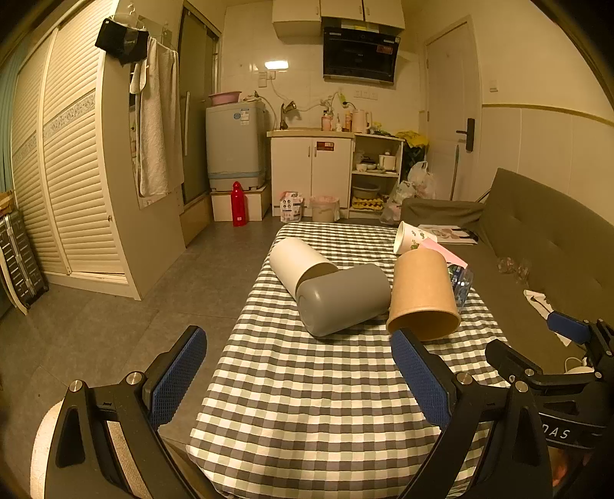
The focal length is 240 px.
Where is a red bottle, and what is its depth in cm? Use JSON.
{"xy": [237, 198], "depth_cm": 190.1}
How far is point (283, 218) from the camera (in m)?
2.068
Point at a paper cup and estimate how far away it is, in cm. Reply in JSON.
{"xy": [295, 262], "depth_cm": 31.4}
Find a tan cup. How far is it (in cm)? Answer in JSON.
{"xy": [423, 305], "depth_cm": 21.3}
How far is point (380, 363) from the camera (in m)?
0.238
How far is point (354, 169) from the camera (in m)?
2.034
